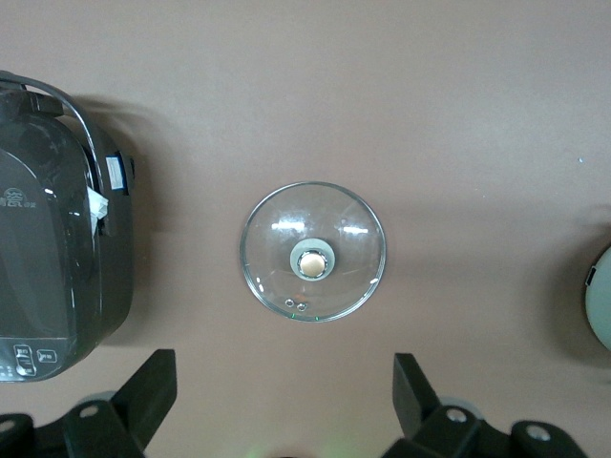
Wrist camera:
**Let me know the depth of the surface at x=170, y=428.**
68.7 cm

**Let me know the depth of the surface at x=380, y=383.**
66.3 cm

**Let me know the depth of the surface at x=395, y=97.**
56.9 cm

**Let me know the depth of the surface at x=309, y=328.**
64.5 cm

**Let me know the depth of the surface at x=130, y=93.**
57.0 cm

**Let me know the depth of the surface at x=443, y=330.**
64.2 cm

